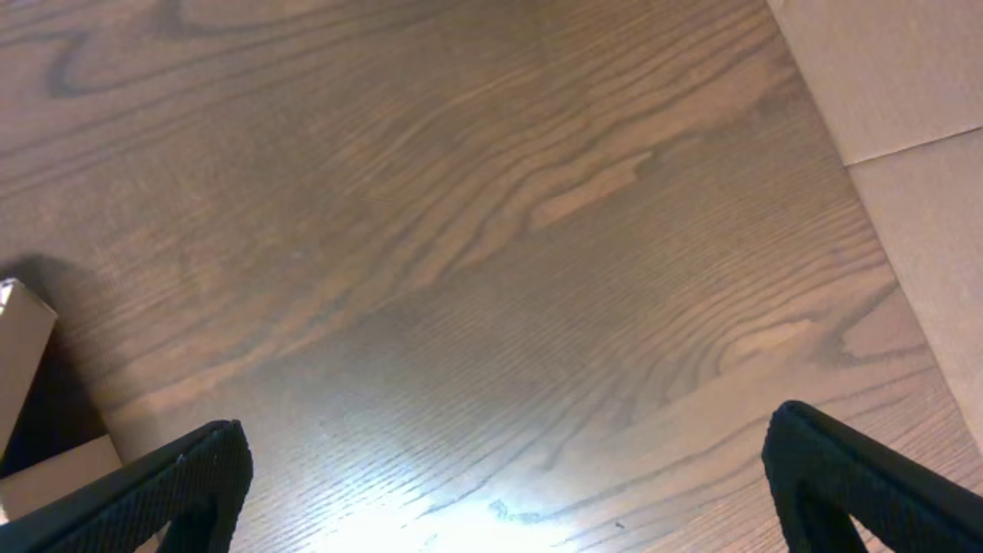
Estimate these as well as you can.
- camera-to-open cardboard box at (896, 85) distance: 43.8 centimeters.
